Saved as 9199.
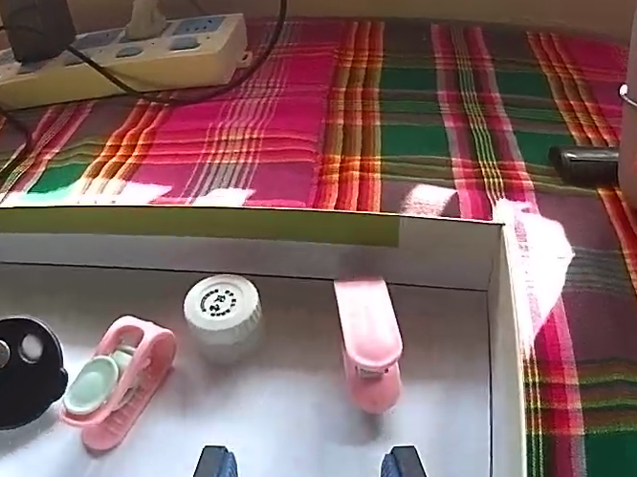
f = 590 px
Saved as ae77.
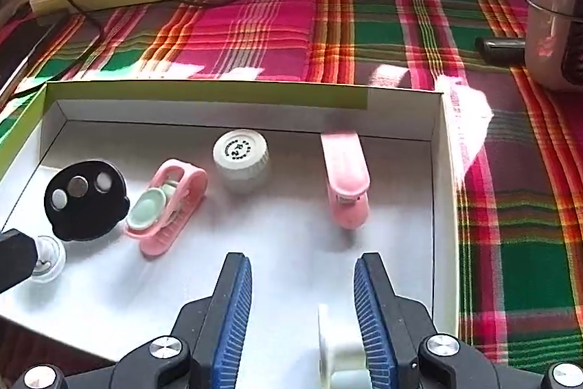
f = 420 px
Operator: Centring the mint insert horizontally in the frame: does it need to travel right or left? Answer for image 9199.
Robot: right
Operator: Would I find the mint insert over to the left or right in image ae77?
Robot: left
